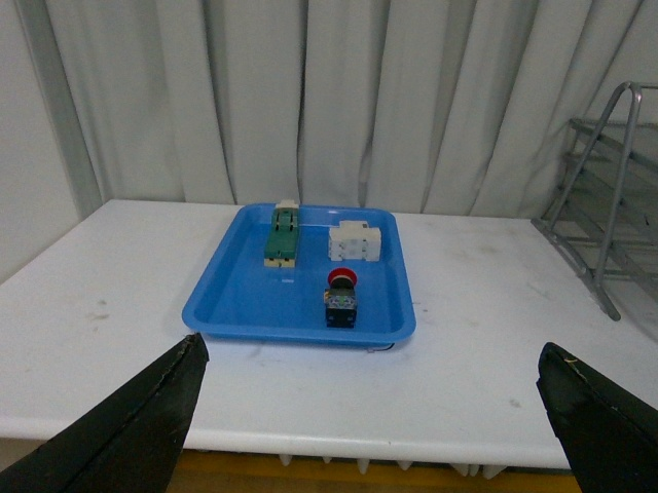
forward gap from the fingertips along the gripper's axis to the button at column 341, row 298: 311 mm
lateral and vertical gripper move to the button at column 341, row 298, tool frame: right by 7 mm, then down by 216 mm
